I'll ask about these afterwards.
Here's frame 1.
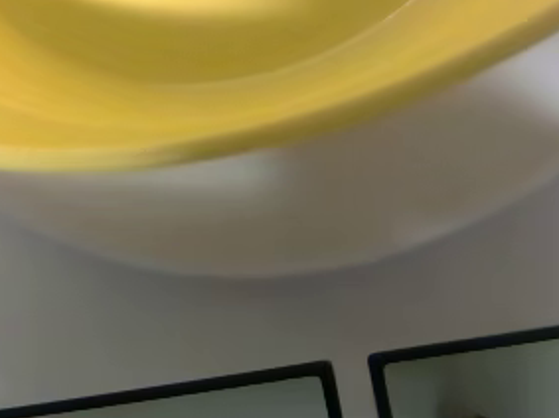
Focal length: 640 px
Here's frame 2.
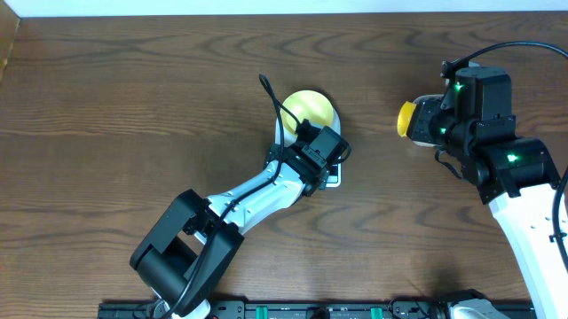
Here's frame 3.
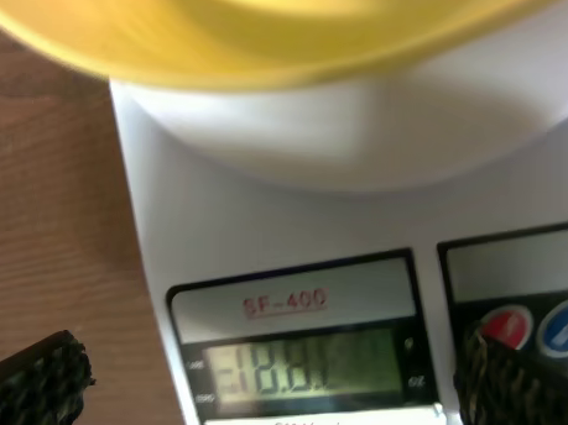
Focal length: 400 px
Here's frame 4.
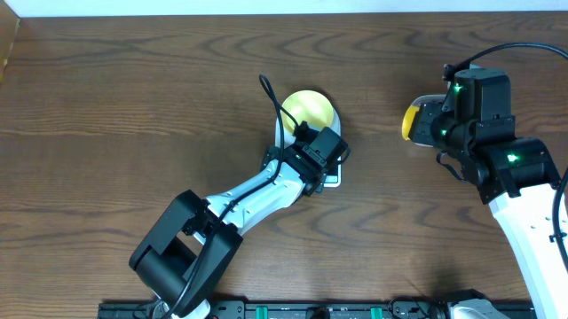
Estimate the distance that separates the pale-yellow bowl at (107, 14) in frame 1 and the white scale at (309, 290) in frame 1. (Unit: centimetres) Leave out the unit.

5.0

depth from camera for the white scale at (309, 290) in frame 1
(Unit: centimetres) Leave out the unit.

10.1

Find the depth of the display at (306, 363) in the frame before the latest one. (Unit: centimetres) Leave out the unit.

10.7

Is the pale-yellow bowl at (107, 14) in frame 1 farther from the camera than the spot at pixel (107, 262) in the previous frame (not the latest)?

no

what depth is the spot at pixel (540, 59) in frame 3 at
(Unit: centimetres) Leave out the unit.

7.5

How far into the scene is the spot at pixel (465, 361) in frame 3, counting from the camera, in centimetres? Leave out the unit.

9.7

